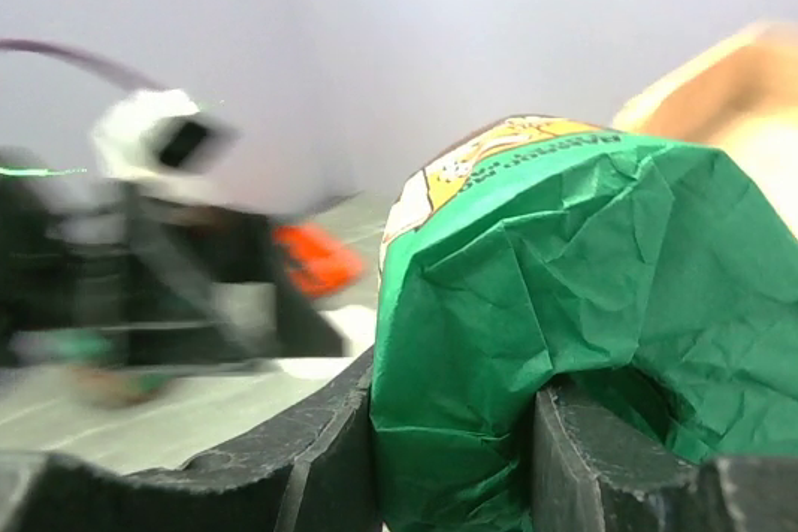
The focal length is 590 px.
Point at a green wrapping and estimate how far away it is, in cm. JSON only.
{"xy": [620, 259], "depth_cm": 10.5}
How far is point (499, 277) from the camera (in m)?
0.102
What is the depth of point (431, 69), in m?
0.858
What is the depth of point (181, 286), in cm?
28.9
